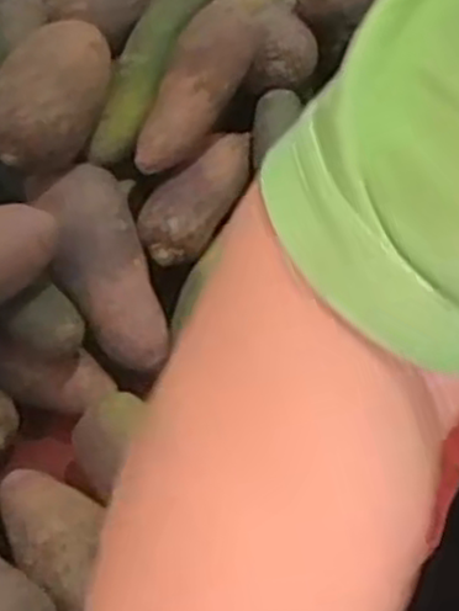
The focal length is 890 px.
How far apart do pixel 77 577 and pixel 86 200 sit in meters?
0.304

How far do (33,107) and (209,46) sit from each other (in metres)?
0.158

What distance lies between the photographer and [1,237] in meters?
0.678

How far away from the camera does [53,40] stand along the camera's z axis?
735 mm

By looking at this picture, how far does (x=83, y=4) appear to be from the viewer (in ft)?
2.690

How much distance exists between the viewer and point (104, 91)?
763mm

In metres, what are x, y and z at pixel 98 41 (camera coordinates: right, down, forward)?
(-0.112, -0.226, 0.750)

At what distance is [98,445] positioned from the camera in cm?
70.9

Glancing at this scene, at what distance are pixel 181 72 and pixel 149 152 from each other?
0.074 m

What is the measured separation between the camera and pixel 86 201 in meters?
0.747

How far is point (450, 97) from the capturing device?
0.173 metres

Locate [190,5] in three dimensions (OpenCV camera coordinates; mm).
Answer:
(-35, -268, 784)

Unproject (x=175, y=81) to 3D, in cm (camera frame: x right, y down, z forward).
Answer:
(-4.6, -19.3, 75.9)

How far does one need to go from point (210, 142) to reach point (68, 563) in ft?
1.260

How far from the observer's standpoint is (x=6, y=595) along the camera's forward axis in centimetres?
57.7

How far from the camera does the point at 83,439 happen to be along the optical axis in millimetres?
715

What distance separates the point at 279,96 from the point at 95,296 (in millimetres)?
247

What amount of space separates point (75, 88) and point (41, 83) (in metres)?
0.032
